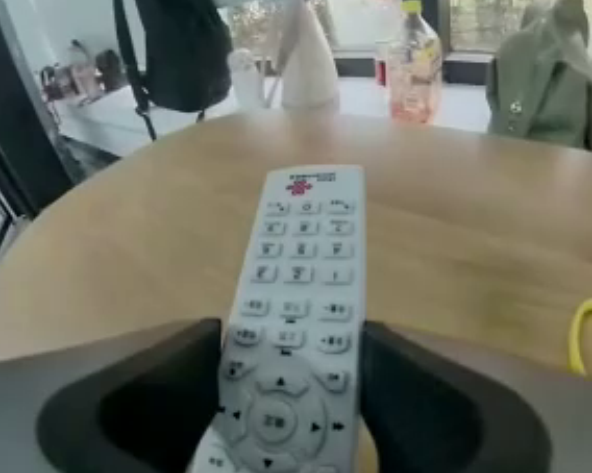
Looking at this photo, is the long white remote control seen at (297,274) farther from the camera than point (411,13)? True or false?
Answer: False.
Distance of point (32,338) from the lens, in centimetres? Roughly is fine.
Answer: 22
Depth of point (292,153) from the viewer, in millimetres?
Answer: 373
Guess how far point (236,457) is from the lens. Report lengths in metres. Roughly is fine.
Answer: 0.09
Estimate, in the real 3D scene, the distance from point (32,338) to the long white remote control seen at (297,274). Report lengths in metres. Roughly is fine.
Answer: 0.26
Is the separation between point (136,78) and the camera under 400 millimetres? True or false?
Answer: False.
